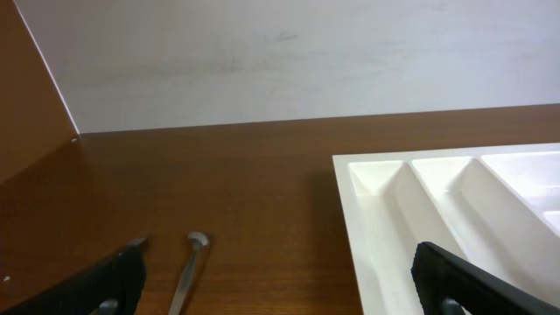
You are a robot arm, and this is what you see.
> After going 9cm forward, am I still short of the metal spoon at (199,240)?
Yep
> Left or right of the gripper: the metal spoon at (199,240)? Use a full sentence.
Relative to my fingers, the metal spoon at (199,240) is on my left.
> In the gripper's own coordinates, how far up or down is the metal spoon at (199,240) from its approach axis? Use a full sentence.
In the gripper frame, the vertical correction needed to align with the metal spoon at (199,240) is 16.2cm down.
